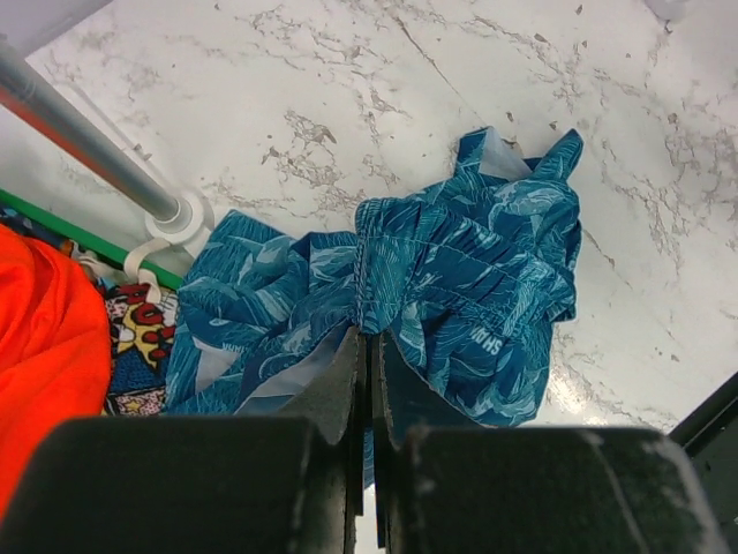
How far does the orange garment near (40, 346) lie from the point of view of this shot?
The distance between the lens and the orange garment near (40, 346) is 335 mm.
Tell me: pixel (82, 381) or pixel (367, 77), which is nearer the camera?
Of pixel (82, 381) and pixel (367, 77), the camera is closer to pixel (82, 381).
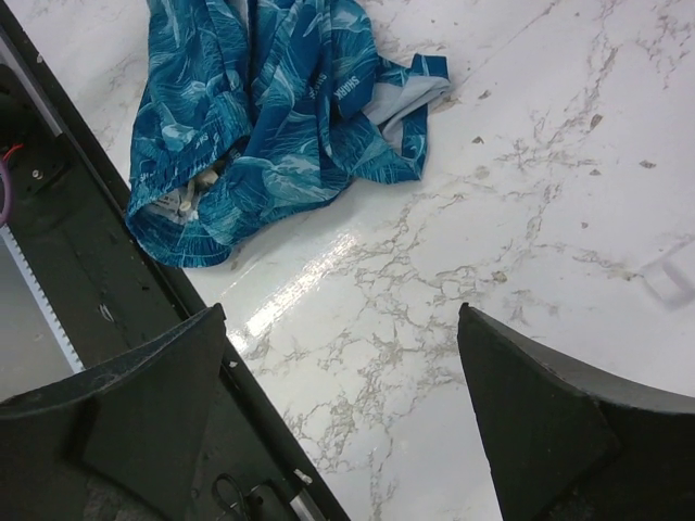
How far does the shorts near (261, 109) lie from the point of view of this shot?
The distance between the lens and the shorts near (261, 109) is 364 mm.
Tell me: pixel (116, 418) or pixel (249, 56), which is nearer the camera?
Of pixel (116, 418) and pixel (249, 56), the camera is closer to pixel (116, 418).
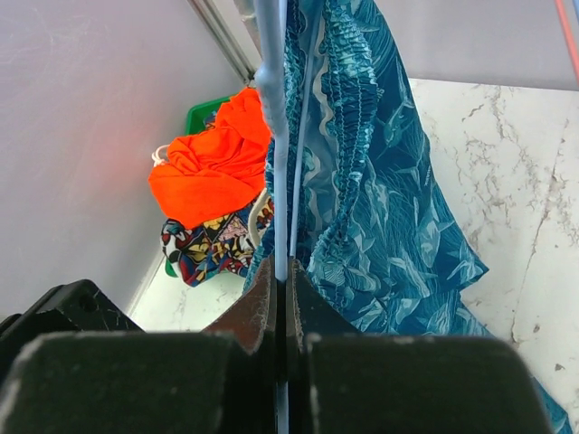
How far does pixel (492, 270) lie from the point of view of this shot?
The distance between the lens and pixel (492, 270) is 481 mm.
Tell me: pixel (27, 34) or pixel (157, 181), which is nearer the camera?
Of pixel (27, 34) and pixel (157, 181), the camera is closer to pixel (27, 34).
